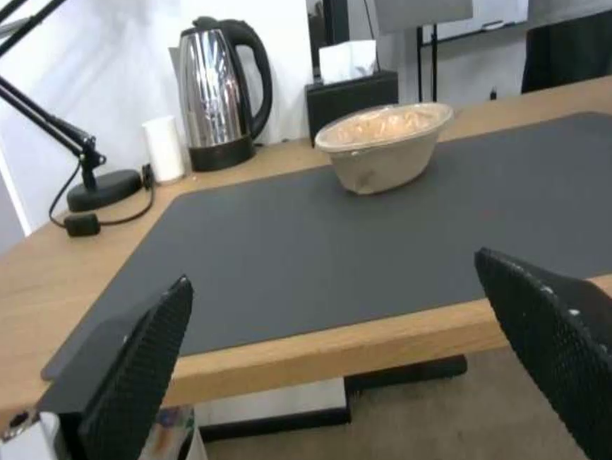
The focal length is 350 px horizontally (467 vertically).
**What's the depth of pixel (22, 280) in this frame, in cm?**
43.1 cm, roughly.

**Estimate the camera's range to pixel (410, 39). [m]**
About 2.541 m from the camera.

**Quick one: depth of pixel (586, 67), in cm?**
106.6 cm from the camera.

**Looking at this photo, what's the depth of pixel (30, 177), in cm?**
I'd say 88.3 cm.

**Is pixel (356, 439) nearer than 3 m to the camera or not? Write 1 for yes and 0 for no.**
1

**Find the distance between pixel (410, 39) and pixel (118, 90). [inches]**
The distance is about 88.4 in.

